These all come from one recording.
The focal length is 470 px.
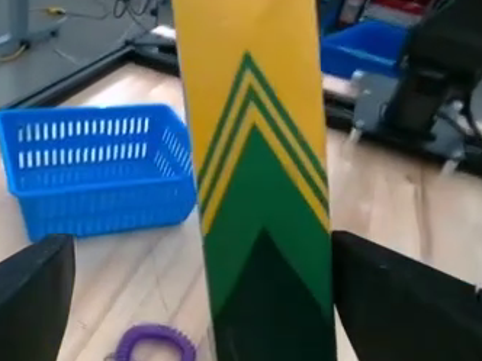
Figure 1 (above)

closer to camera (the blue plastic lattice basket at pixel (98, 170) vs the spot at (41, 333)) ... The spot at (41, 333).
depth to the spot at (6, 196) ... 35.6 cm.
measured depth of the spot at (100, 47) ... 283.5 cm.
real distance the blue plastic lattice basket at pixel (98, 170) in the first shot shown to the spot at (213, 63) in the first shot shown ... 34.6 cm.
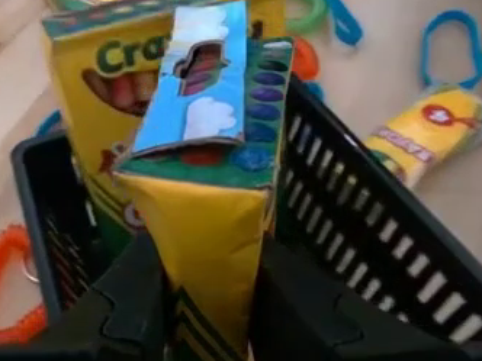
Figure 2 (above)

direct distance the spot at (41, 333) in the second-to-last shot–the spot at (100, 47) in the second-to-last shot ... 300.8 cm.
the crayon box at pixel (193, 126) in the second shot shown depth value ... 7.9 cm.
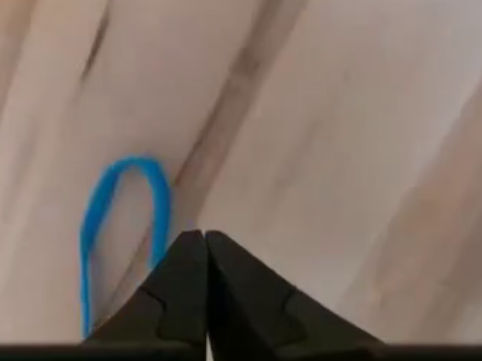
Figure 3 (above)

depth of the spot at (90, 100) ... 12.7 cm.
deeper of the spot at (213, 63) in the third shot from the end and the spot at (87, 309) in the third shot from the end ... The spot at (87, 309) in the third shot from the end.
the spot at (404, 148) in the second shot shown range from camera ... 21.2 cm.
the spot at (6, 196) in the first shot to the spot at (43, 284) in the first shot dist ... 31.5 cm.
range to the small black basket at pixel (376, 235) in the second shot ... 16.5 cm.
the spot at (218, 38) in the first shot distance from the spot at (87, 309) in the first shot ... 25.0 cm.
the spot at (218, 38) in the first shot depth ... 8.8 cm.
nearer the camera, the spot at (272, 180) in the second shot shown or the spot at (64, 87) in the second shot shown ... The spot at (272, 180) in the second shot shown.
